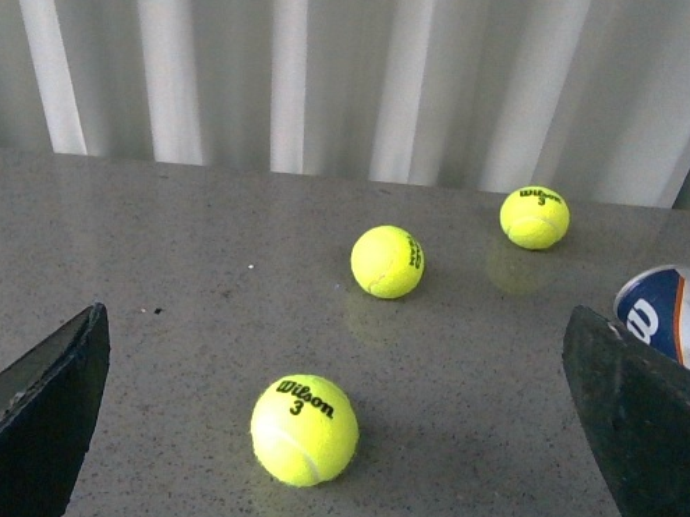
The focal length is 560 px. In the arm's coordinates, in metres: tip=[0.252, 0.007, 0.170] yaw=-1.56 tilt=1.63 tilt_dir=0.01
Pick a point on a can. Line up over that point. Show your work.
Can: pixel (667, 304)
Going straight down, the gripper lands: below the picture
Gap right in the picture ≈ 0.281 m
Gap up in the picture ≈ 0.249 m
Picture right, in the arm's axes = (cos(yaw), sin(yaw)) = (cos(-1.56), sin(-1.56)) = (0.011, -1.000)
Picture up, in the arm's axes = (-sin(yaw), cos(yaw)) = (1.000, 0.011)
Move = gap right × picture right + gap up × picture up = 0.281 × (0.011, -1.000) + 0.249 × (1.000, 0.011) = (0.252, -0.278) m
Target = tip + move = (0.252, 0.007) + (0.252, -0.278) = (0.504, -0.271) m
Distance to move = √(0.252² + (-0.278)²) = 0.375 m
Lined up before moving (within 0.02 m)? 0.375 ≥ 0.02, so no
